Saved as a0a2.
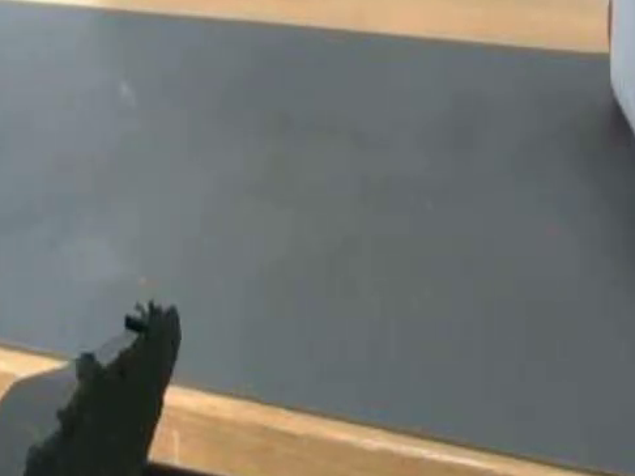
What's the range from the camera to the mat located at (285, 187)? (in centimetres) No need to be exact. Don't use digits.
thirty-eight centimetres
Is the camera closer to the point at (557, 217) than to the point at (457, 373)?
no
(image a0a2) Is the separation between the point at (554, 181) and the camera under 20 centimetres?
no
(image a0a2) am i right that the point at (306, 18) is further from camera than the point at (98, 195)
yes
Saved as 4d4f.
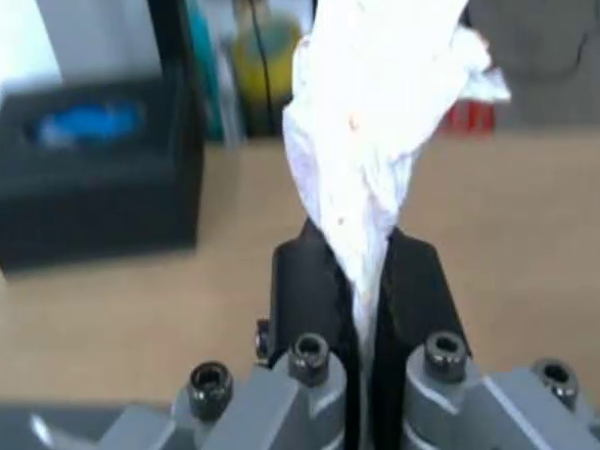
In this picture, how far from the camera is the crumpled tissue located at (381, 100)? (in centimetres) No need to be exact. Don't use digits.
eleven centimetres
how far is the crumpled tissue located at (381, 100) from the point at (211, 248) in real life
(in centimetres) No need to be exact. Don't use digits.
forty-one centimetres
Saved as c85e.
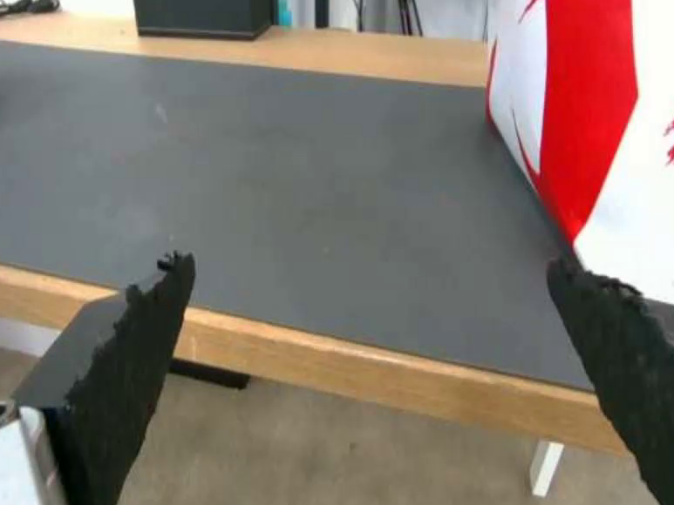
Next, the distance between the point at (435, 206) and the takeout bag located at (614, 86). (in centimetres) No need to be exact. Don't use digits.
fourteen centimetres
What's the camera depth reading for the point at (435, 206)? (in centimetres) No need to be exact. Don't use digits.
thirty-four centimetres
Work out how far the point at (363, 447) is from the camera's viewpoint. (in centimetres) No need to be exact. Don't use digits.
one hundred fifteen centimetres
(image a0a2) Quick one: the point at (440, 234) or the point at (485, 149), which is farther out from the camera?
the point at (485, 149)
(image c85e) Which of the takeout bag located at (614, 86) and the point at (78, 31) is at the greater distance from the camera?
the point at (78, 31)
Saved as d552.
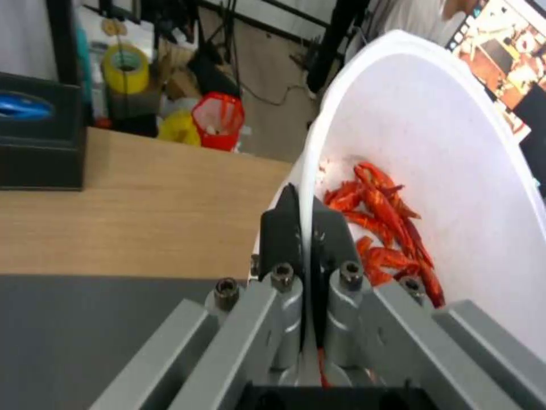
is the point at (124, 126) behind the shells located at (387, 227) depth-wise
yes
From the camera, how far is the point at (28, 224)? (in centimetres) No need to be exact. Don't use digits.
forty-seven centimetres
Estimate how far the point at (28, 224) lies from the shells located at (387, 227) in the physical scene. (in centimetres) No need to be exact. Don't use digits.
fifty-six centimetres
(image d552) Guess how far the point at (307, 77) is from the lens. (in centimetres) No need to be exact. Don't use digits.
two hundred fifty-eight centimetres
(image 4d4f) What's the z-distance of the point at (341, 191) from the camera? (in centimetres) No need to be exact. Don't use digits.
eleven centimetres
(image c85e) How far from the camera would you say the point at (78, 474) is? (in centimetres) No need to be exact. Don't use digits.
seven centimetres
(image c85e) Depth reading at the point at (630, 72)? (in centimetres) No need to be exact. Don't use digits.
twenty-one centimetres
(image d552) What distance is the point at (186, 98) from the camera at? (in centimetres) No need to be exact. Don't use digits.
one hundred seventy-three centimetres
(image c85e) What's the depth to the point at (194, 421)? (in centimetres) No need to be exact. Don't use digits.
one hundred twenty-one centimetres
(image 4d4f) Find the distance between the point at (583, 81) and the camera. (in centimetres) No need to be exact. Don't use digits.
two hundred five centimetres
